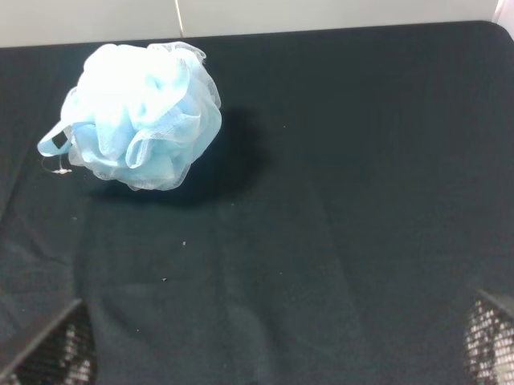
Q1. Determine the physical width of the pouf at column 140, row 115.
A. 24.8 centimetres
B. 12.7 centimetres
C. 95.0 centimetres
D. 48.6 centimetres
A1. B. 12.7 centimetres

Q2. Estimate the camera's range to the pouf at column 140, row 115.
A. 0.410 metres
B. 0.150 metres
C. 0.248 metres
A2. A. 0.410 metres

